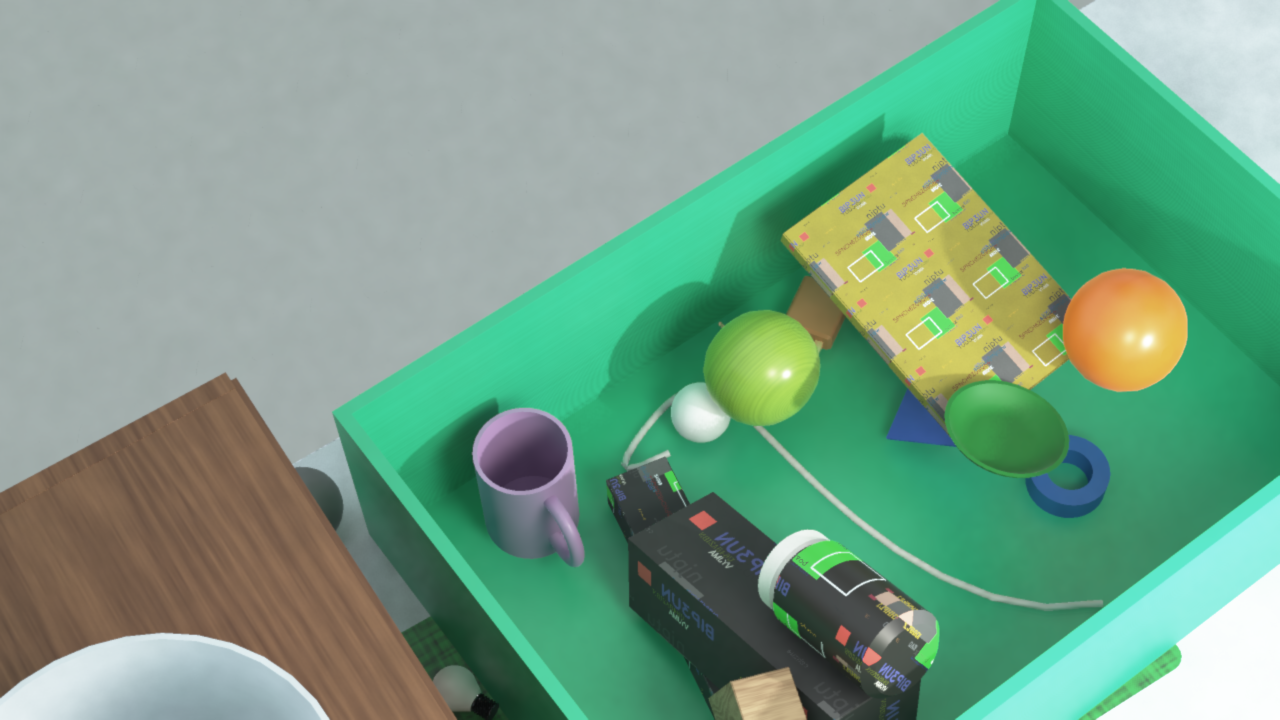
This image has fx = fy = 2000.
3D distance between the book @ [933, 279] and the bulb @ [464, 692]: 0.42 m
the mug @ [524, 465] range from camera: 1.41 m
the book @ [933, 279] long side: 0.19 m
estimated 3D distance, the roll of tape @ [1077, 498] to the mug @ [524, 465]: 0.38 m
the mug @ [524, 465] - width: 0.06 m
